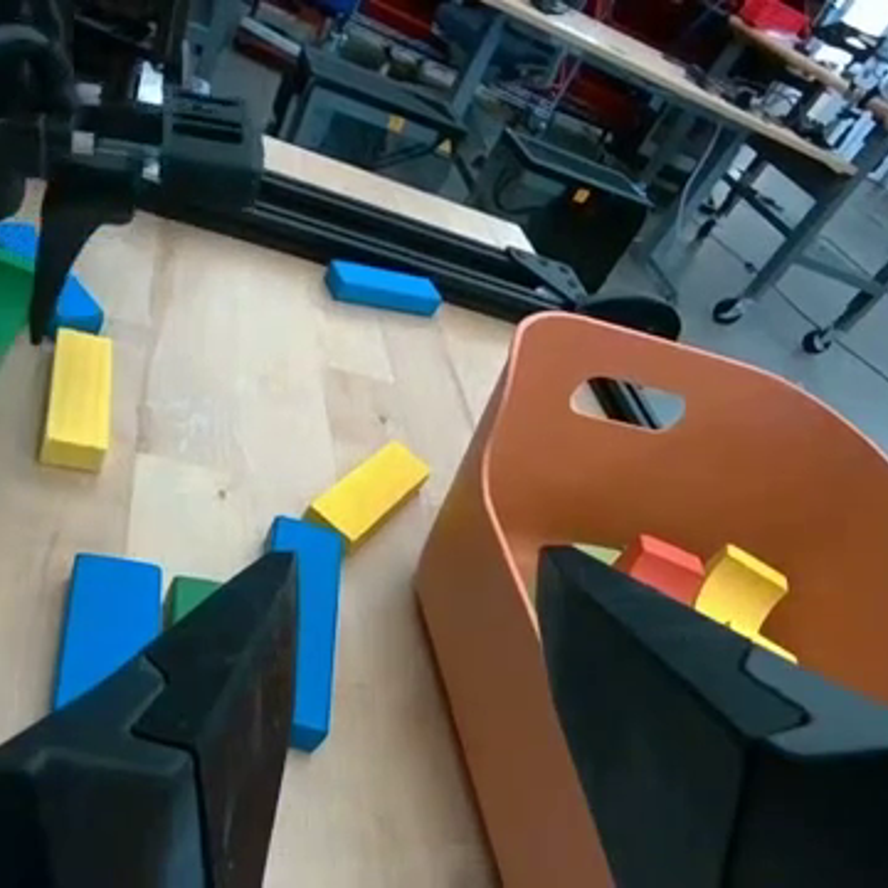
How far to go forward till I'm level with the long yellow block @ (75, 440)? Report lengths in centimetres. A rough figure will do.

19 centimetres from the fingertips.

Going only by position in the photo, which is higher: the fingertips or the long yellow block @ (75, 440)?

The long yellow block @ (75, 440) is higher in the photo.

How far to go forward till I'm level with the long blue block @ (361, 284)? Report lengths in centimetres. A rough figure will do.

40 centimetres from the fingertips.

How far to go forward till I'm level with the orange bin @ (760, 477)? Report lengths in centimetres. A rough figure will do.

24 centimetres from the fingertips.

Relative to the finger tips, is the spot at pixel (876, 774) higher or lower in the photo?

The spot at pixel (876, 774) is lower in the photo.

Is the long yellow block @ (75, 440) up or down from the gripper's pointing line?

Move the gripper down.

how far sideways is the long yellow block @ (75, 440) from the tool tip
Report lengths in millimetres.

Around 112 millimetres left.

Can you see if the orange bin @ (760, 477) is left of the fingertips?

No.

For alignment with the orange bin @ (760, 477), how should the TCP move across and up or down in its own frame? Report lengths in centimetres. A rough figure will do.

Move 18 centimetres right and 8 centimetres down.

